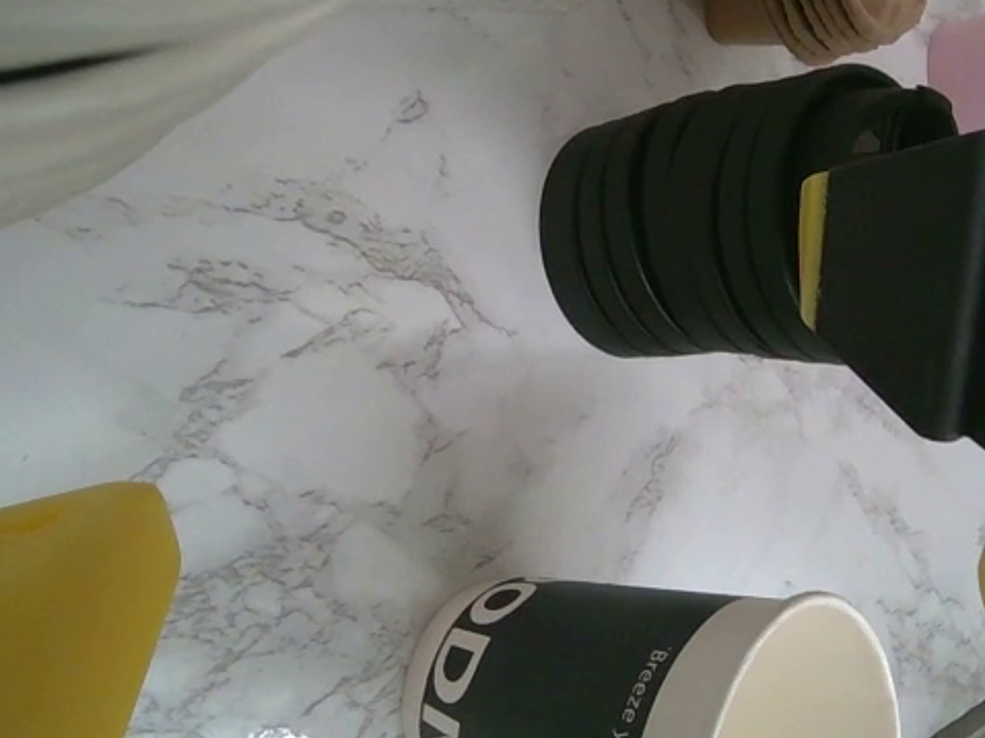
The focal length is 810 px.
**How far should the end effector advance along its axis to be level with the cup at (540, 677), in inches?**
2.0 inches

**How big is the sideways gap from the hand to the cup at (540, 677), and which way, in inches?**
left: 0.4 inches

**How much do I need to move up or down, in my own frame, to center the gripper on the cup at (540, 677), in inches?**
down: 4.0 inches

